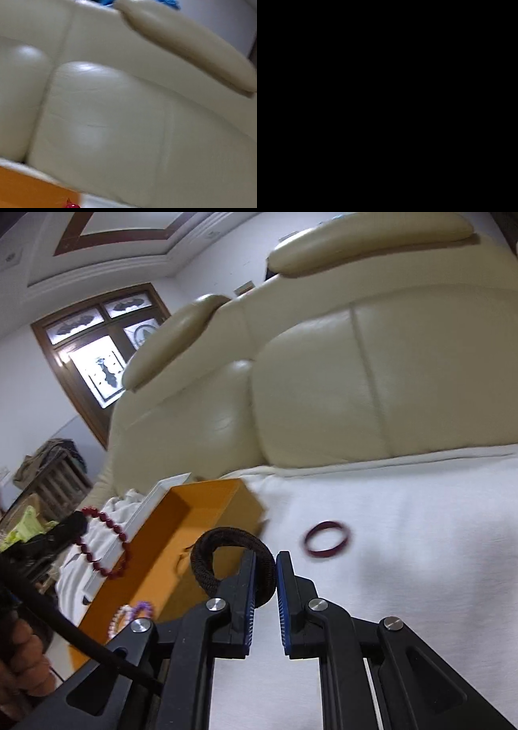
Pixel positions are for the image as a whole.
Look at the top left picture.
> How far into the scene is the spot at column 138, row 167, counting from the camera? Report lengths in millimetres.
457 mm.
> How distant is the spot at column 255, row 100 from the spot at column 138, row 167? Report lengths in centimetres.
My estimate is 59.2 cm.
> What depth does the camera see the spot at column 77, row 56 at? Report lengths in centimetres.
It's 58.7 cm away.
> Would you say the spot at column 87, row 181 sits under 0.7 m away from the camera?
Yes
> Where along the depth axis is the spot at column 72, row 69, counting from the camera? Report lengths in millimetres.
About 522 mm from the camera.
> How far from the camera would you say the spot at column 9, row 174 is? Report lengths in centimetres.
28.3 cm or so.
